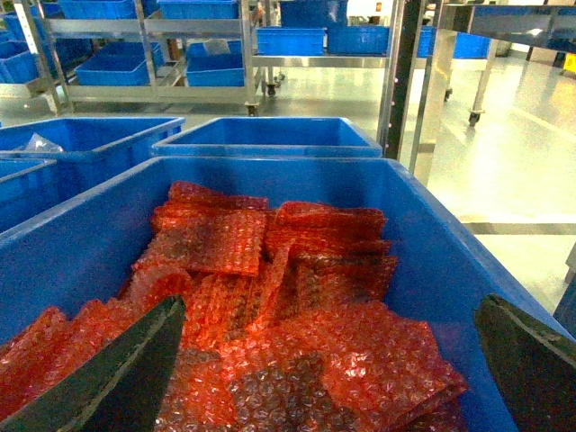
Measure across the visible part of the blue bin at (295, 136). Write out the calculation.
Physical span ≈ 35.4 cm
Endpoints: (172, 136), (370, 137)
Span in pixels = √((370 - 172)² + (137 - 136)²) = 198 px
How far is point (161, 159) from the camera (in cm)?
51.1
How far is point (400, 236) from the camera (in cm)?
40.4
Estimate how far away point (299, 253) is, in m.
0.420
